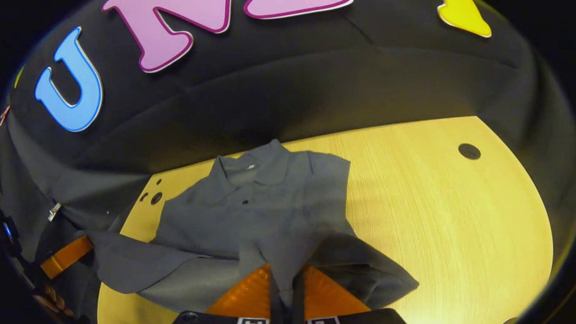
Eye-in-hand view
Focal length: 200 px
> Could you tell me how far apart the surface at x=371, y=206 and the shirt @ x=249, y=223 really are, in m? Reply in plain English.
The distance of the surface at x=371, y=206 from the shirt @ x=249, y=223 is about 0.206 meters.
> Order the surface at x=232, y=190 and the surface at x=371, y=206 by distance to the camera: which is closest? Reply in plain English.
Of the surface at x=232, y=190 and the surface at x=371, y=206, the shallower in depth is the surface at x=371, y=206.
> Taking 0.15 meters as the threshold, is the shirt @ x=249, y=223 beyond it from the camera? Reply YES or NO.
YES
